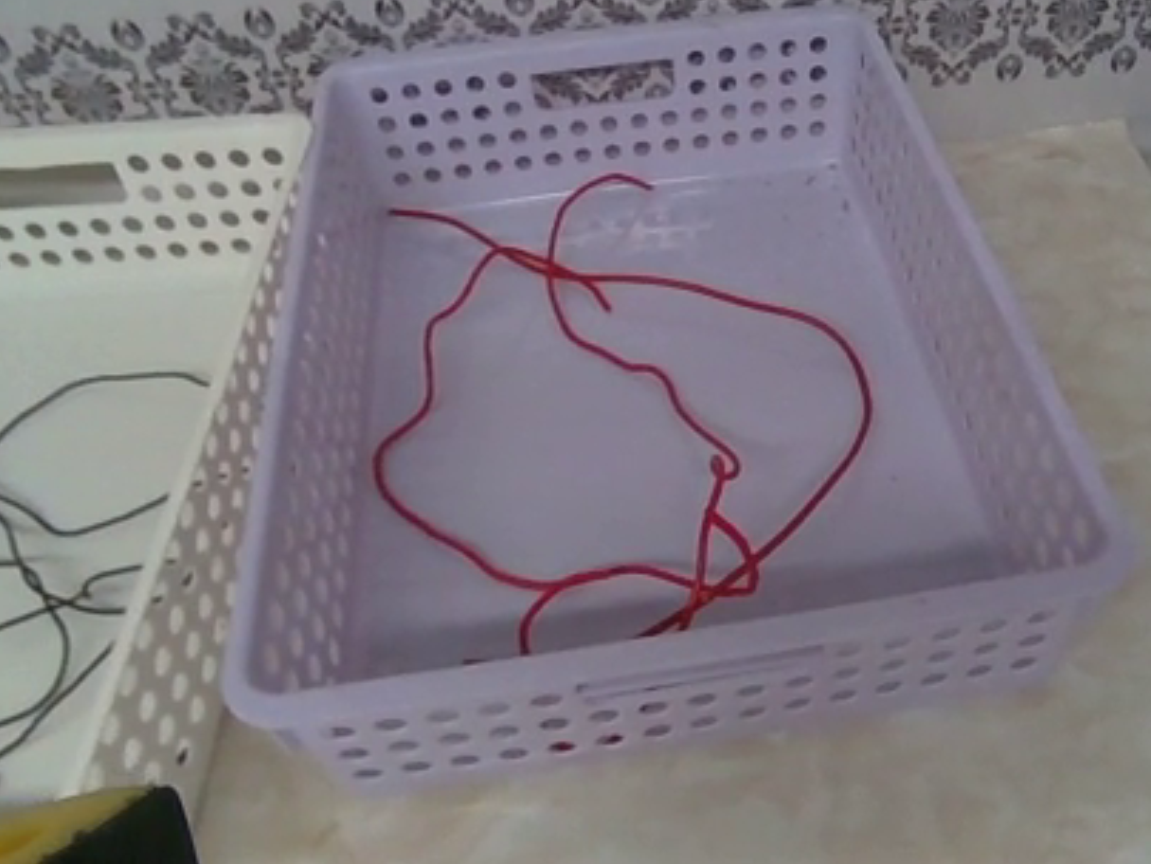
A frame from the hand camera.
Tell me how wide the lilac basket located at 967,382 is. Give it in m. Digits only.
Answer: 0.251
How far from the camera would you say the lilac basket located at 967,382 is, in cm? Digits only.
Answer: 42.5
